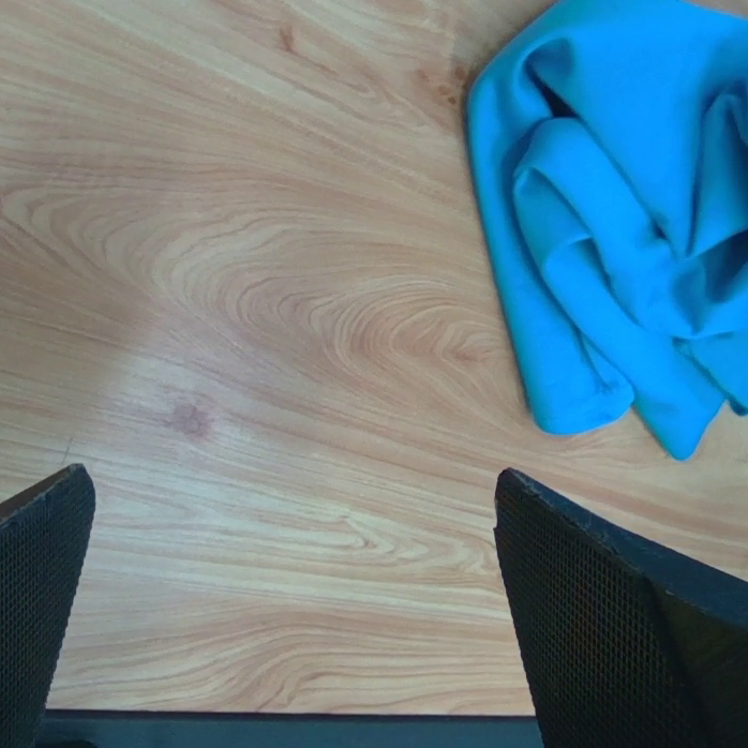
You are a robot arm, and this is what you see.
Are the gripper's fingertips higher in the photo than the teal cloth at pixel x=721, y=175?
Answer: No.
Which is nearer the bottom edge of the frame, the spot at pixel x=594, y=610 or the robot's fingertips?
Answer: The spot at pixel x=594, y=610 is nearer the bottom of the frame than the robot's fingertips.
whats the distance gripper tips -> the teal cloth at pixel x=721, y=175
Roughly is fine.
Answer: 27 centimetres in a straight line.
